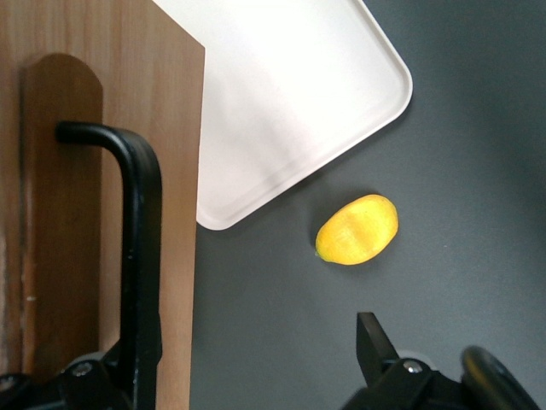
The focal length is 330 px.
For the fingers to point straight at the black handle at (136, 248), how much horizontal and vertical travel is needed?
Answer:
left: 3.2 centimeters; up: 4.8 centimeters
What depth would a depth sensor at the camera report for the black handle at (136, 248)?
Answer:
around 9.8 centimeters
